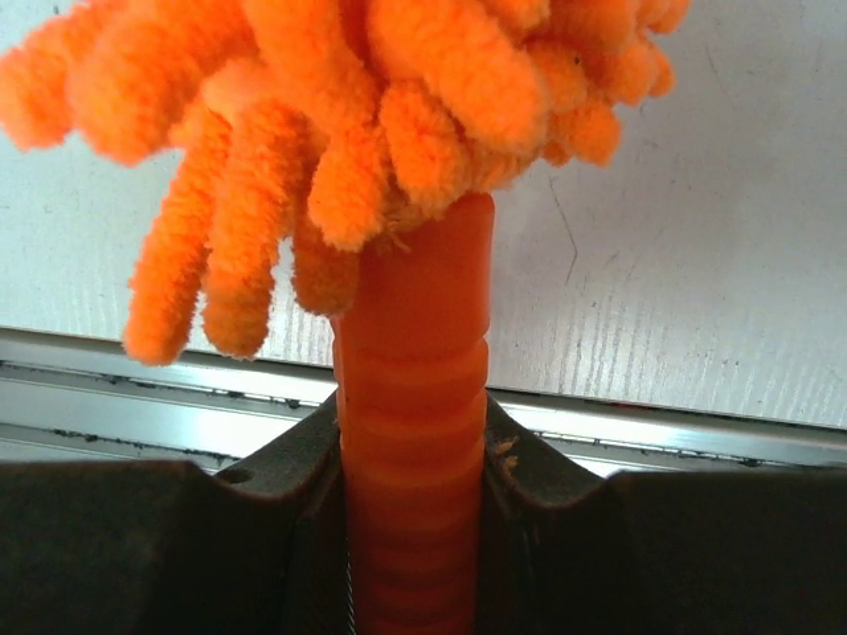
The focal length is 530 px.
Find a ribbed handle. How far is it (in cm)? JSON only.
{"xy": [410, 338], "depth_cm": 7.5}
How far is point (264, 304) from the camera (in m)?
0.063
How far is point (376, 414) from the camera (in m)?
0.080
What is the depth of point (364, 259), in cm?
7.2
